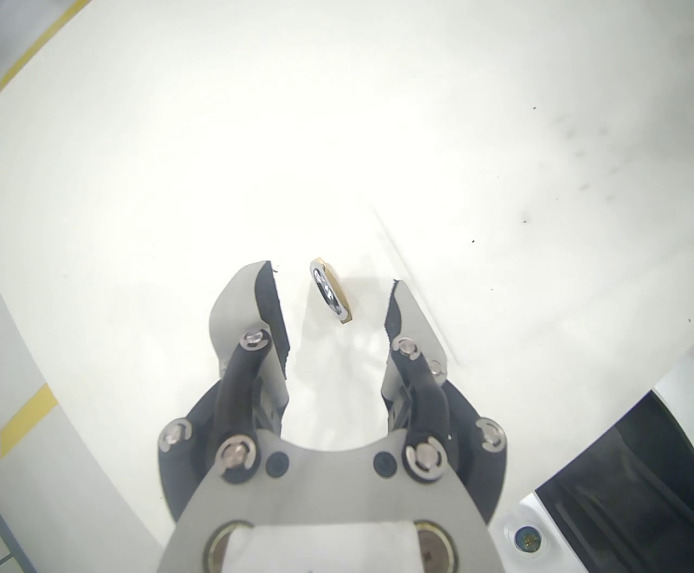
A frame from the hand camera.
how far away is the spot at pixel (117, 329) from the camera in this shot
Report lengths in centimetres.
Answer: 21.2 centimetres.
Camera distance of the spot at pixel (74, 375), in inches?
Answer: 8.5 inches.
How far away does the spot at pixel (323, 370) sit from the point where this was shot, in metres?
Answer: 0.197 metres.
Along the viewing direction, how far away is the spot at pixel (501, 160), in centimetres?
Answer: 18.6 centimetres.
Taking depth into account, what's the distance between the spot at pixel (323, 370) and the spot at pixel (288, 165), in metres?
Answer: 0.162 metres.
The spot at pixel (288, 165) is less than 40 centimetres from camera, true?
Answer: Yes.
